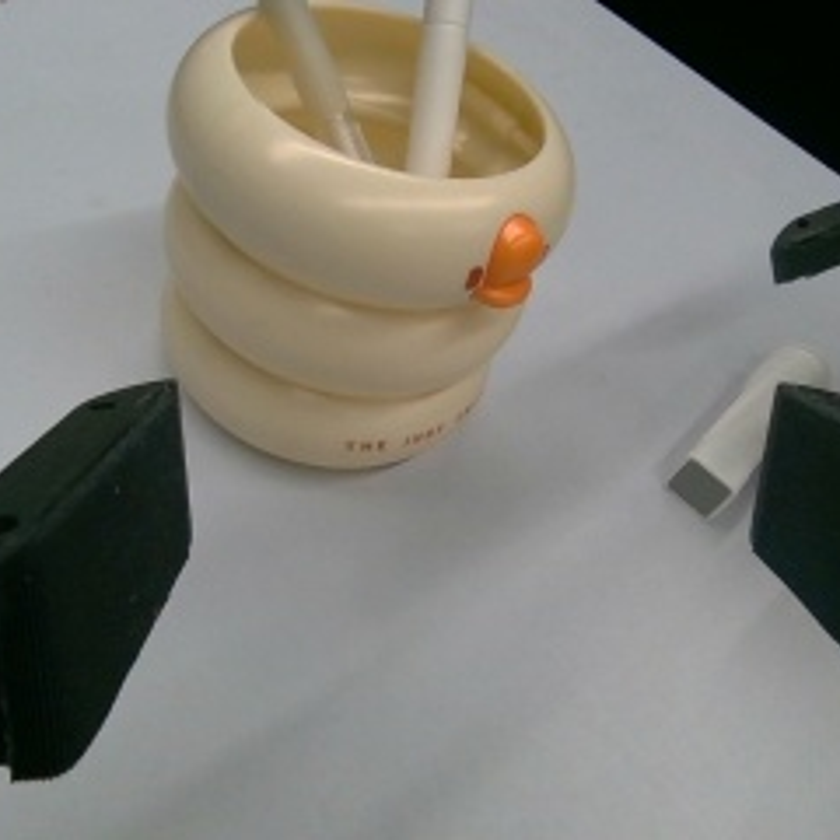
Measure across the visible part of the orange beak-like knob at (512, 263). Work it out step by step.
Physical size ≈ 1.9 cm
Opposite edges: (488, 301), (535, 228)
Size in pixels = sqrt((535 - 488)^2 + (301 - 228)^2) = 87 px
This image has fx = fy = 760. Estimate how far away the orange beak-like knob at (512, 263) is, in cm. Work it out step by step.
Depth = focal length * physical size / size in pixels = 760 * 1.9 / 87 = 16.6 cm
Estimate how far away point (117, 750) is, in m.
0.166
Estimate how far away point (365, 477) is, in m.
0.231
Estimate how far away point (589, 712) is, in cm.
20.4
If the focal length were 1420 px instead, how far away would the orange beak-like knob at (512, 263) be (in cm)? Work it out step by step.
Depth = focal length * physical size / size in pixels = 1420 * 1.9 / 87 = 31.0 cm
